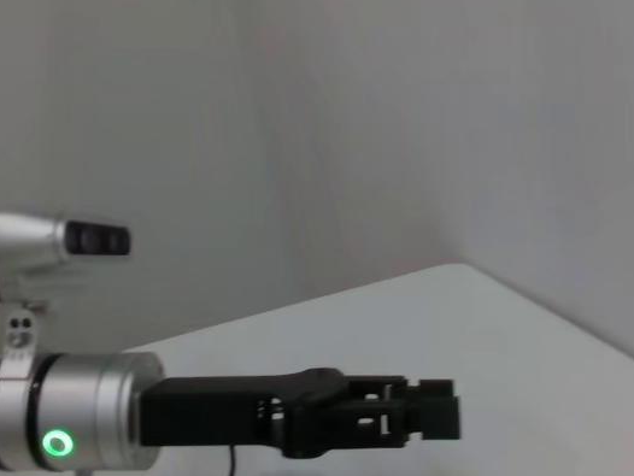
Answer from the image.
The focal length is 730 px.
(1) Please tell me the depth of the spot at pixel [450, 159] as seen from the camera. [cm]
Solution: ~69.2 cm
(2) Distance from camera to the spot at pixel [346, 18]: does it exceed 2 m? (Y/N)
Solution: N
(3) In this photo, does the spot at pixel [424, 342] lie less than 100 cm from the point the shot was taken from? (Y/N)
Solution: Y
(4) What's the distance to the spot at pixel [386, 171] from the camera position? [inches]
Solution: ~31.9 in
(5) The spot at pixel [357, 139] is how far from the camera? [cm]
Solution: ~84.5 cm
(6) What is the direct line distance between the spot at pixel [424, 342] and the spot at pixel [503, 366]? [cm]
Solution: ~8.3 cm
